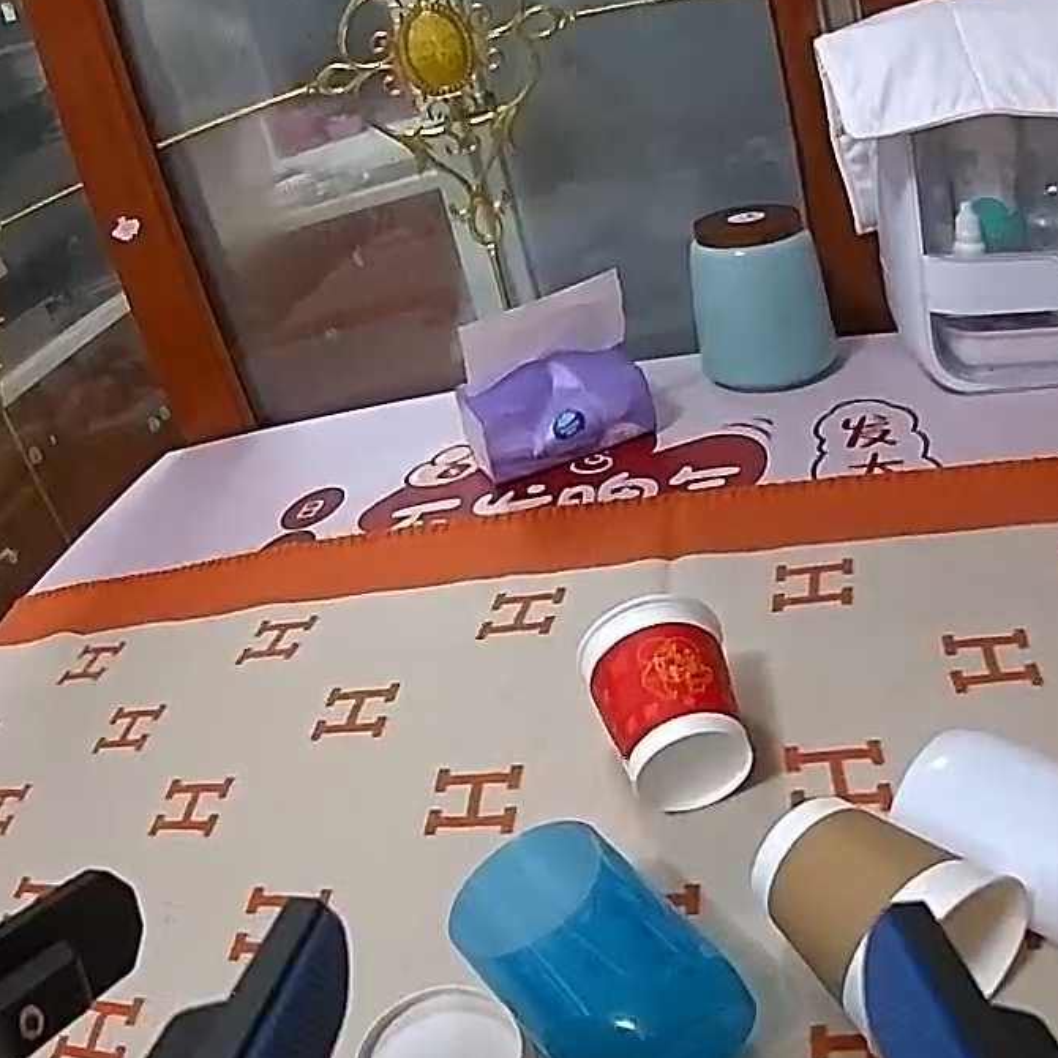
[request] Based on the image, is the red paper cup at x=665, y=697 more than 4 centimeters across? Yes or no?
[reply] yes
[request] Hey, the place where the red paper cup at x=665, y=697 is: how would the white cup at x=1028, y=839 have to move to get there, in the camera's left/right, up/down and forward/back?
[reply] left by 12.2 centimeters, then up by 4.7 centimeters, then forward by 9.4 centimeters
[request] How should the blue plastic cup at x=602, y=965 be displaced, using the camera's left/right, up/down and forward/back directions, so that it sits where the red paper cup at x=665, y=697 is?
[reply] right by 2.6 centimeters, then up by 8.5 centimeters, then forward by 9.7 centimeters
